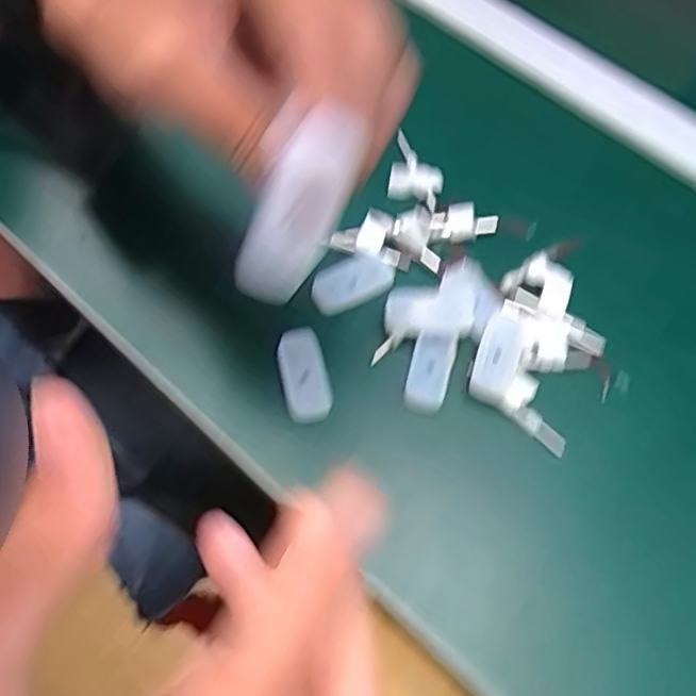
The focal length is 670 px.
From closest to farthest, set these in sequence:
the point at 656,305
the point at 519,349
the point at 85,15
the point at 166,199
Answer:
the point at 85,15, the point at 519,349, the point at 166,199, the point at 656,305

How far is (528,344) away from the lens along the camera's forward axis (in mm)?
343

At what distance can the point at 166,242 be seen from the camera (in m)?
0.380

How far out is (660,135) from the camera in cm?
48.1

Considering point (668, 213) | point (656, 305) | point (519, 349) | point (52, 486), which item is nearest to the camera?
point (52, 486)

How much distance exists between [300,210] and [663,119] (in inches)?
15.46

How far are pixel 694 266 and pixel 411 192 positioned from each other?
236 millimetres

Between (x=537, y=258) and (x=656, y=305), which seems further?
(x=656, y=305)

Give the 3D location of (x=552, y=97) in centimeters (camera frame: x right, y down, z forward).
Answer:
(14.3, -17.5, 46.8)

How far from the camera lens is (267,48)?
0.201 m

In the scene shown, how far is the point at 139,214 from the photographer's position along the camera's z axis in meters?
0.385

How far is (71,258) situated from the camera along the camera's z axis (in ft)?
1.310

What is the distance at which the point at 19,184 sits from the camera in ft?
1.320

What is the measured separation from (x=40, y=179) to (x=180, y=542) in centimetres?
28.0

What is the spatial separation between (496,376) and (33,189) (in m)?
0.292

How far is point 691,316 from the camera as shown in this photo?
0.526 meters

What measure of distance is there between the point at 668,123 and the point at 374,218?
25.2cm

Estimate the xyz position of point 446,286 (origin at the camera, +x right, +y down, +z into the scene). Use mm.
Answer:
(52, -32, 353)

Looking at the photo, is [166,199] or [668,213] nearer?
[166,199]

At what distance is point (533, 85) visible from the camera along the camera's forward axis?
47.0cm

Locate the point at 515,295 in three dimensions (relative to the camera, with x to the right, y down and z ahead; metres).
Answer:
(0.091, -0.029, 0.363)

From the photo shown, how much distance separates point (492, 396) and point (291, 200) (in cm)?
18.0

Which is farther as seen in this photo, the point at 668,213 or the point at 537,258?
the point at 668,213
